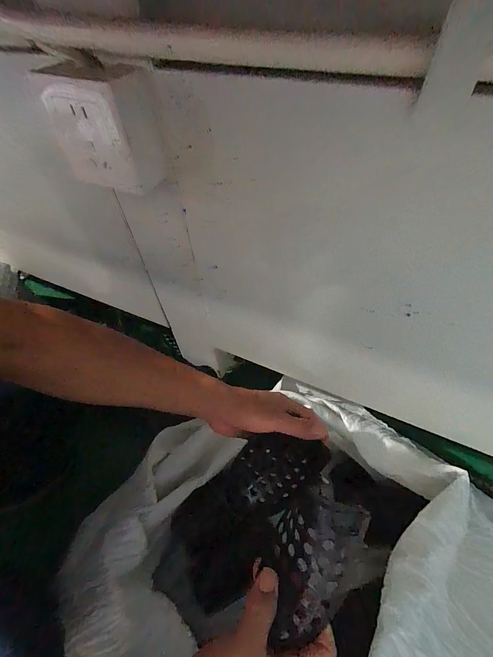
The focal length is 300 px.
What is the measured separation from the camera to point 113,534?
0.397 metres

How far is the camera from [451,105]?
181 mm

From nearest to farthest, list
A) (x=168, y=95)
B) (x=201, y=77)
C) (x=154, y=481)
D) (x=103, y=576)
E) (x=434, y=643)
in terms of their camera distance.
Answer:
(x=201, y=77) < (x=168, y=95) < (x=434, y=643) < (x=103, y=576) < (x=154, y=481)

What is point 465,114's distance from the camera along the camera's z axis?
0.595 feet

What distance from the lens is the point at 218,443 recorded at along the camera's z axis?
0.547 meters

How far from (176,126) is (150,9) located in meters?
0.072

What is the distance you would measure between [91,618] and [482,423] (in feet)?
1.778

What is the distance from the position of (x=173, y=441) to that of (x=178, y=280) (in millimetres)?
295

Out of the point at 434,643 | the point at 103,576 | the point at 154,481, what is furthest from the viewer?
the point at 154,481

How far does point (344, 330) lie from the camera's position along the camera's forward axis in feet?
1.176

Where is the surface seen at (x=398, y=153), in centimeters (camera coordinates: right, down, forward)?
(11.0, -12.7, 21.5)

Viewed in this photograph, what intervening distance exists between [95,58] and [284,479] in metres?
0.481

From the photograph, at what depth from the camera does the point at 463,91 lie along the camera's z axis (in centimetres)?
17.2

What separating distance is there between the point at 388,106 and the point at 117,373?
334 mm

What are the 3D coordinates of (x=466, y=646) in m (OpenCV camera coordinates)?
(0.251, 0.363, 0.339)

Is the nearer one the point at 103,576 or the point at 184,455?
the point at 103,576

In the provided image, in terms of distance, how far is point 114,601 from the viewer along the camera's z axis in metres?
0.366

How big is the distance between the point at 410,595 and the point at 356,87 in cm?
43.1

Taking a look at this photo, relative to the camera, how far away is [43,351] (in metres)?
0.295

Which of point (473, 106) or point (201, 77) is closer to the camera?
point (473, 106)

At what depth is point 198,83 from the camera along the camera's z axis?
22.8cm

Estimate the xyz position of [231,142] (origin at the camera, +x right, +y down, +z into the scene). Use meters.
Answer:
(-0.012, -0.159, 0.254)

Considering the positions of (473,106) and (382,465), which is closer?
(473,106)
